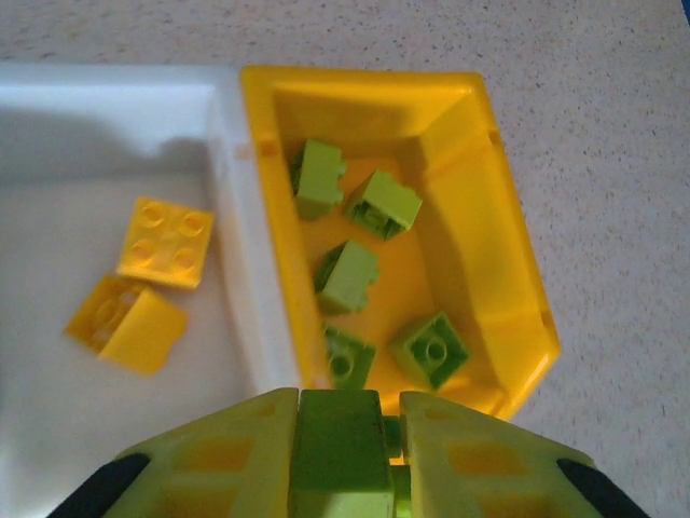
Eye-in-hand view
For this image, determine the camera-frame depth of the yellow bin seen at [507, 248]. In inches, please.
7.8 inches
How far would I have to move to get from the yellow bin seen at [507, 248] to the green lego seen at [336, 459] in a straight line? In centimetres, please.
15.0 centimetres
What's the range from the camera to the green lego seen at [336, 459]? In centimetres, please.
7.8 centimetres
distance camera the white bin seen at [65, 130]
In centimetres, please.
15.5 centimetres
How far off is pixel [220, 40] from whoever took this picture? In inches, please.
9.6 inches
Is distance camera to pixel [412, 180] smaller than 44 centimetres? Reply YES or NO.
YES
